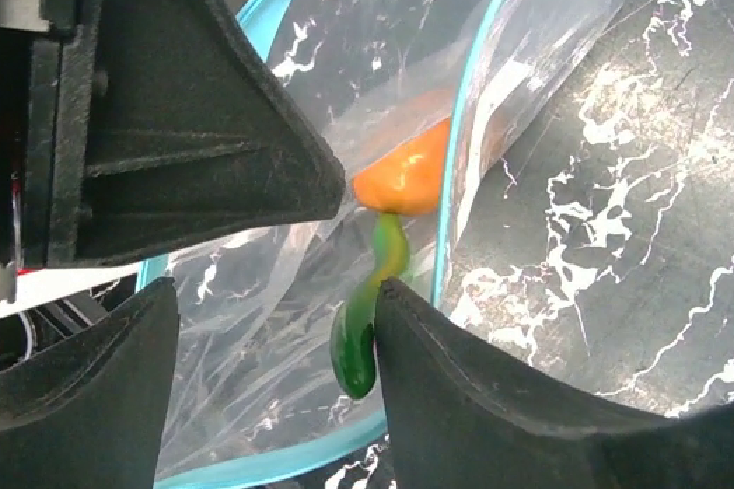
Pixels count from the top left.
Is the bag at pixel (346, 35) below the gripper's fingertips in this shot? No.
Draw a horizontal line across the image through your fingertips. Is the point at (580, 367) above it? No.
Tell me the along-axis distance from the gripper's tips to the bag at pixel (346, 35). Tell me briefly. Close to 25.4cm.
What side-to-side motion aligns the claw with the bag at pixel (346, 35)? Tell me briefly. Roughly 4.6cm to the right.
